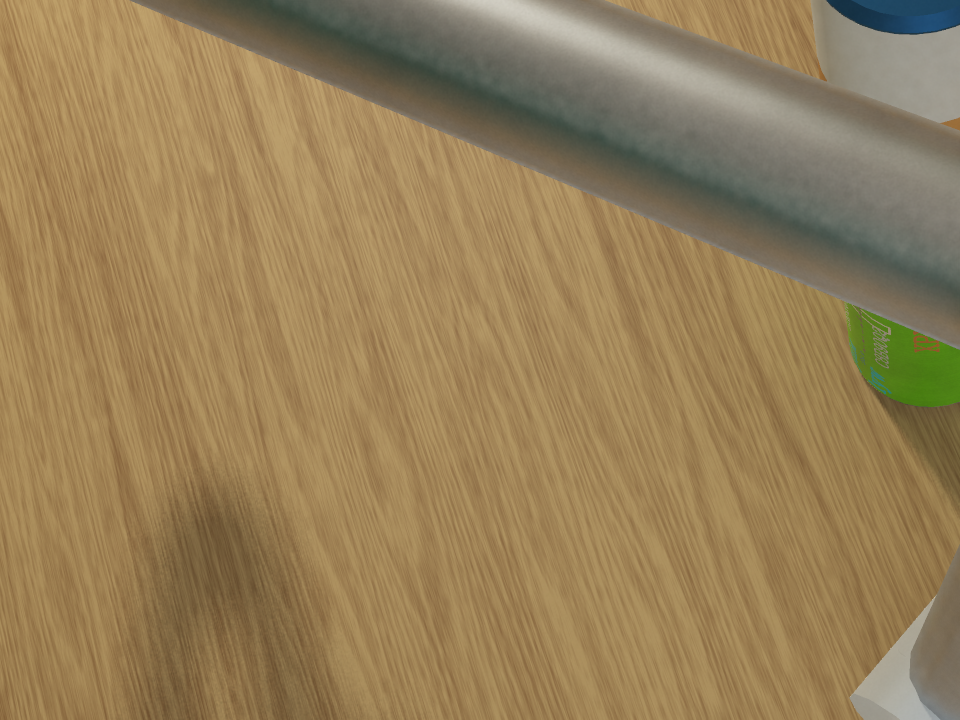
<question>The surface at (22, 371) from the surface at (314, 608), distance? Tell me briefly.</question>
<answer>Around 8.1 in, point to point.</answer>
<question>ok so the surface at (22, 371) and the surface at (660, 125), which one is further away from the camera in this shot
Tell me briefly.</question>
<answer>The surface at (22, 371), I'd say.</answer>
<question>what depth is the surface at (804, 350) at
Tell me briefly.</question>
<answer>Roughly 42.6 in.</answer>
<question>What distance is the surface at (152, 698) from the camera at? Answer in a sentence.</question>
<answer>I'd estimate 42.3 in.</answer>
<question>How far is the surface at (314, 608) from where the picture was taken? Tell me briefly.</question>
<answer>Maybe 42.4 in.</answer>
